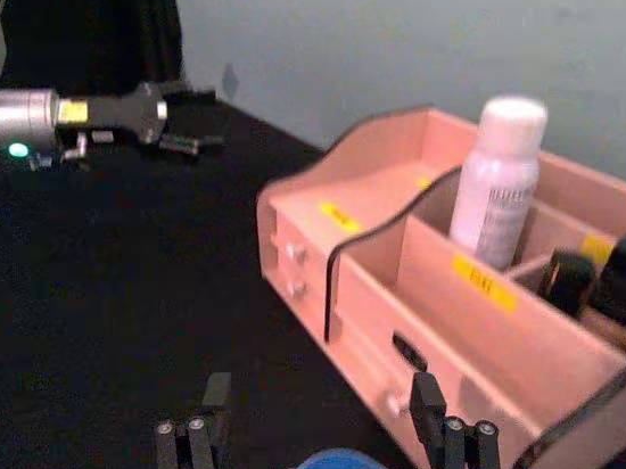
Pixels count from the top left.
What is the distance between the camera and pixel <589, 145>? Report lengths in meters. Answer: 0.399 metres
Need depth of pixel <113, 402> from the camera. Report lengths in meters. Answer: 0.309 metres
Which of these two is further from the camera: pixel <320, 124>, pixel <244, 235>? Answer: pixel <320, 124>
Camera-to-pixel <149, 389> range? Report lengths in meters. Answer: 0.320 metres
